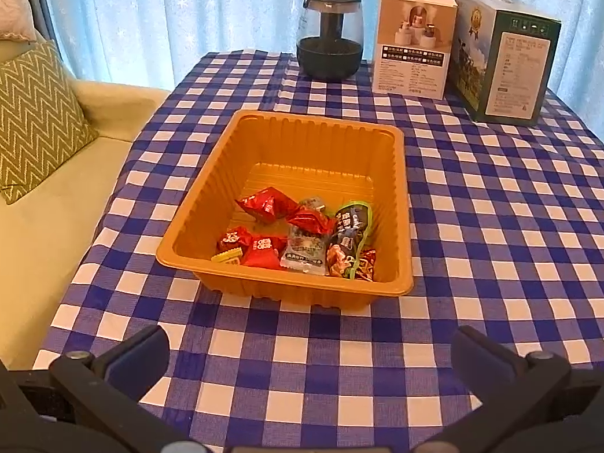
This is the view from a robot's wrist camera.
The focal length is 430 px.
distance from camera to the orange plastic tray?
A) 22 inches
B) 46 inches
A)
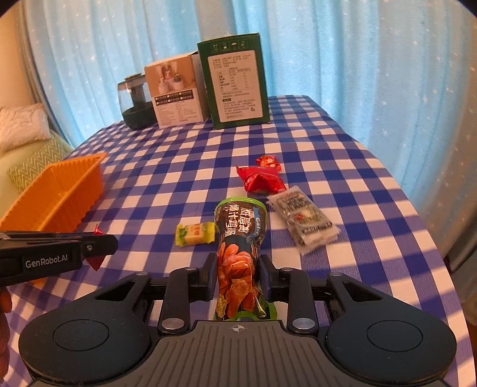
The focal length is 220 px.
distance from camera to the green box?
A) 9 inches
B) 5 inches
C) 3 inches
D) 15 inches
D)
